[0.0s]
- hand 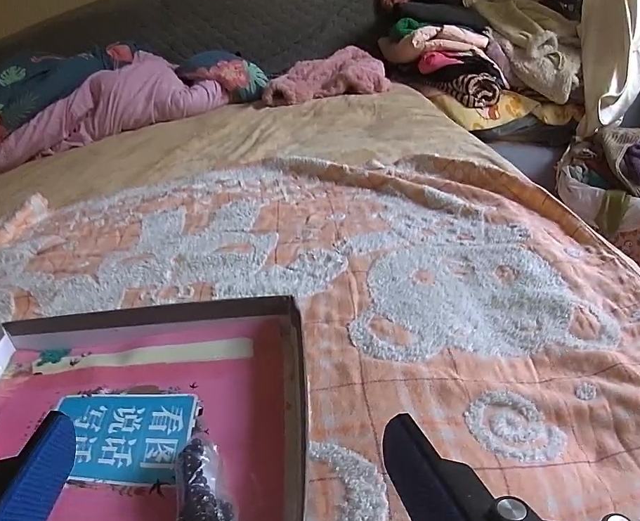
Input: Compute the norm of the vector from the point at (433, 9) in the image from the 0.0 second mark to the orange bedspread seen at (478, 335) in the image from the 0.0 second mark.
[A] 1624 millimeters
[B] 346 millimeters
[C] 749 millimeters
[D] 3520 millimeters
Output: A
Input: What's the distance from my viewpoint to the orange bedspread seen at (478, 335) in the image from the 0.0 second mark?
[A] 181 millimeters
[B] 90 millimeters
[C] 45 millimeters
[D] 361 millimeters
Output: D
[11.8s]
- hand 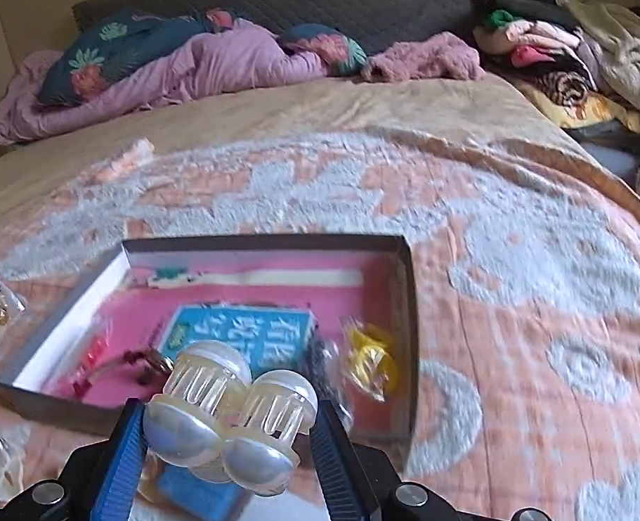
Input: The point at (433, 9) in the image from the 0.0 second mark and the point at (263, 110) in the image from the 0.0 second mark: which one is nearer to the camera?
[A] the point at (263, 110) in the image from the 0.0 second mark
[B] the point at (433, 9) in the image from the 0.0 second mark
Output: A
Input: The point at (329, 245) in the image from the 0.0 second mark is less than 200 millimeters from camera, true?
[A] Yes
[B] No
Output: B
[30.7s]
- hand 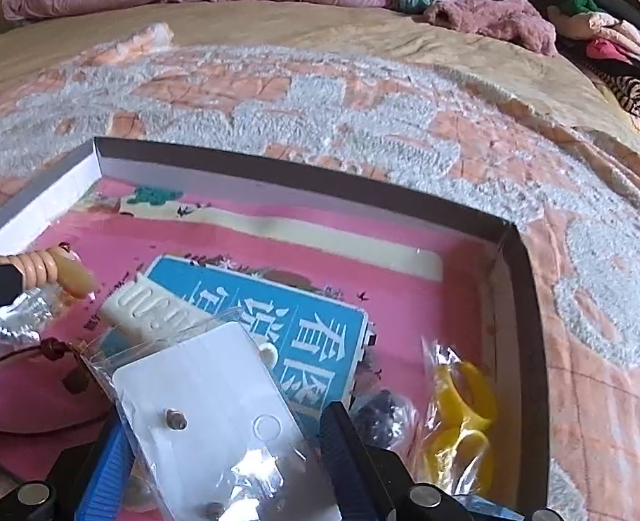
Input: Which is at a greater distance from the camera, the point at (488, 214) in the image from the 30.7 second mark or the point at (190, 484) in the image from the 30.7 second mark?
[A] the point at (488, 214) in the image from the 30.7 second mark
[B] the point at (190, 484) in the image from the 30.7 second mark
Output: A
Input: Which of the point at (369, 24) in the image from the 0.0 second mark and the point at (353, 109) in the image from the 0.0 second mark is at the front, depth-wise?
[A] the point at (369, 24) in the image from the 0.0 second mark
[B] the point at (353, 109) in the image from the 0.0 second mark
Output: B
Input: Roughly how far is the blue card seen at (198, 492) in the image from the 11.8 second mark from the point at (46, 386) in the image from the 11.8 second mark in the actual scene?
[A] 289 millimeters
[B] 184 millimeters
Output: B
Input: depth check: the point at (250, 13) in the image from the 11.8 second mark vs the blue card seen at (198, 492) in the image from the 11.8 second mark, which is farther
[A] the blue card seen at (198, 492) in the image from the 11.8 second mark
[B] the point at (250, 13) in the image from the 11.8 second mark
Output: B
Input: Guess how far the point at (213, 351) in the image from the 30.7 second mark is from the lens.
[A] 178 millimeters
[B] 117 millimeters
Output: B
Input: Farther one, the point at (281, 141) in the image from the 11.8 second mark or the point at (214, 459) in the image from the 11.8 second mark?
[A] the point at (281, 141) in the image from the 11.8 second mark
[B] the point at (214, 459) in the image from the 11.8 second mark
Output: A
